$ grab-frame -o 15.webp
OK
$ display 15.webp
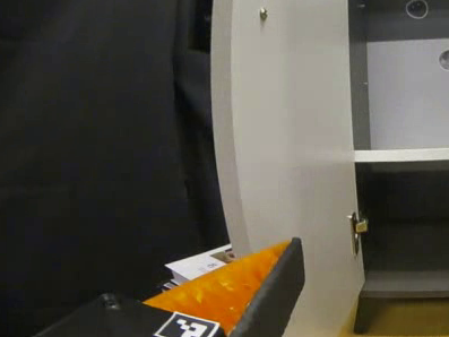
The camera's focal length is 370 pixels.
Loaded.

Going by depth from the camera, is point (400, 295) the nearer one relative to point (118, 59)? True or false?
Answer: True.
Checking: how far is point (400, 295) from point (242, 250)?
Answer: 277 millimeters.
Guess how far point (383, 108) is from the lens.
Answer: 600 millimeters.
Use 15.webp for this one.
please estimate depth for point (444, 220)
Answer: 541 millimeters.
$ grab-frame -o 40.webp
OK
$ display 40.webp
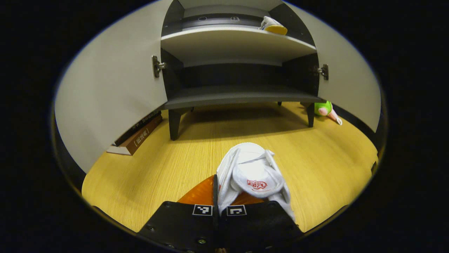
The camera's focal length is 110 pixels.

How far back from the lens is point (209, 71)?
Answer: 403 millimeters.
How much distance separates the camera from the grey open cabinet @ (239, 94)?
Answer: 248 millimeters.
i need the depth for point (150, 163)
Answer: 221 millimeters.
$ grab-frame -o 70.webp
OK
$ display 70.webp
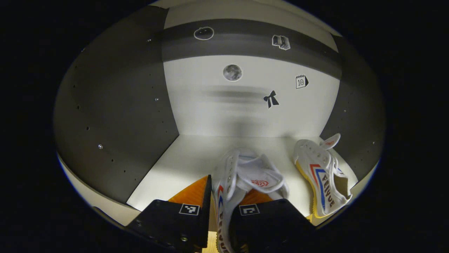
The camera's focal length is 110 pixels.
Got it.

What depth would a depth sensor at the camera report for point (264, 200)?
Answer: 70 millimeters.
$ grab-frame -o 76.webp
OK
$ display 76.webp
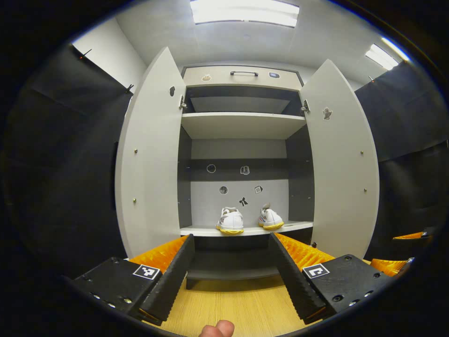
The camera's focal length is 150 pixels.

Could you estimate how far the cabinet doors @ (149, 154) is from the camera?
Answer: 251 millimeters.
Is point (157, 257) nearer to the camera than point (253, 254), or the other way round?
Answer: Point (157, 257).
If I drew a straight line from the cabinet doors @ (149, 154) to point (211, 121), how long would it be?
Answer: 238 millimeters.
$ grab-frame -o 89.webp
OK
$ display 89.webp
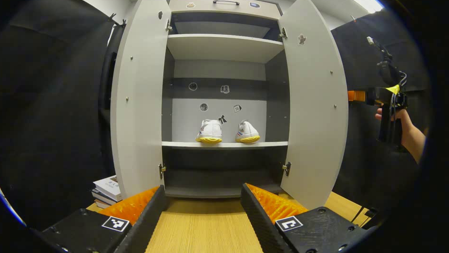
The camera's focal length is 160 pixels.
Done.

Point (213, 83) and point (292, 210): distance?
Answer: 586 millimeters.
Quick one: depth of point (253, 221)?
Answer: 107 millimeters.
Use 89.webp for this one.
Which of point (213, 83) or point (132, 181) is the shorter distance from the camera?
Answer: Point (132, 181).
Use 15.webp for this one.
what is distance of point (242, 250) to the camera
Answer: 221 millimeters.
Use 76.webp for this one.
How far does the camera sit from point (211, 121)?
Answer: 425 millimeters.
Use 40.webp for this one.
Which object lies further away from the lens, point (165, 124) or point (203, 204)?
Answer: Point (165, 124).
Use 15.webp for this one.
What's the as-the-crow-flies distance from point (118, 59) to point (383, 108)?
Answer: 659 millimeters.
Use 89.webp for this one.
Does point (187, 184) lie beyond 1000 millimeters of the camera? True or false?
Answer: False.
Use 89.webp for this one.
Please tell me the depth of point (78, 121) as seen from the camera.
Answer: 581 millimeters.
